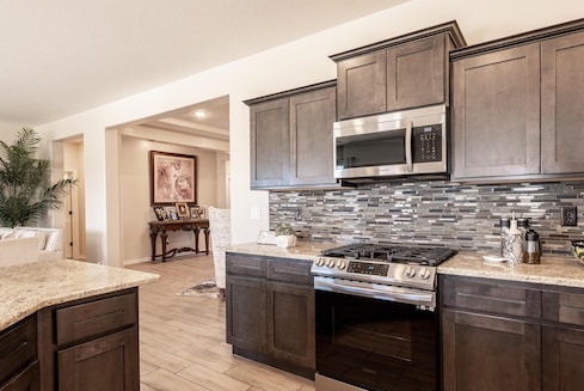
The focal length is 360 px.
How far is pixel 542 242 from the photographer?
7.11 ft

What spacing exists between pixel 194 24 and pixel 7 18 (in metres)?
1.45

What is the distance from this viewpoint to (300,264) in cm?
246

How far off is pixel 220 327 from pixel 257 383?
3.86 feet

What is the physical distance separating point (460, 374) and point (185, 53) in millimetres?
3501

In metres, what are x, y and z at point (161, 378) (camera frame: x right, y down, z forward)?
(-0.95, 1.33, 2.57)

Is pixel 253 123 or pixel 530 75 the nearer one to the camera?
pixel 530 75

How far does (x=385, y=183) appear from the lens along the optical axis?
275cm

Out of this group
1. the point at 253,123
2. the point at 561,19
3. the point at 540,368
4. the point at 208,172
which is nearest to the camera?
the point at 540,368

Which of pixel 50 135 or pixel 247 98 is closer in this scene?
pixel 247 98

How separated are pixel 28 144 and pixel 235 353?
613 cm

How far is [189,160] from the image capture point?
8115 millimetres

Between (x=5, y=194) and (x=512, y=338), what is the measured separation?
757 centimetres

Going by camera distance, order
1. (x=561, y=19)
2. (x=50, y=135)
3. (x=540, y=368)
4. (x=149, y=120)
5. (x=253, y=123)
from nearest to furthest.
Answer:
(x=540, y=368), (x=561, y=19), (x=253, y=123), (x=149, y=120), (x=50, y=135)

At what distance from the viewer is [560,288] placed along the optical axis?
1628 mm

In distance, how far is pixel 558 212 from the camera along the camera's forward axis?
214 cm

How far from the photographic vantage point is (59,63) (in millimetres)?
3855

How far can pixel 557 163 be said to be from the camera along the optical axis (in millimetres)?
1890

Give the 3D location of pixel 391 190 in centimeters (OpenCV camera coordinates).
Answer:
(76, -3, 273)

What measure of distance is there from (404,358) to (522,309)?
0.67 meters

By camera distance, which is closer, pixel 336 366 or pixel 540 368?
pixel 540 368

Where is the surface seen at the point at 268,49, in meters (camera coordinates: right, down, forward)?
(-0.23, -1.40, 3.49)

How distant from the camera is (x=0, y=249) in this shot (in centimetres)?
232
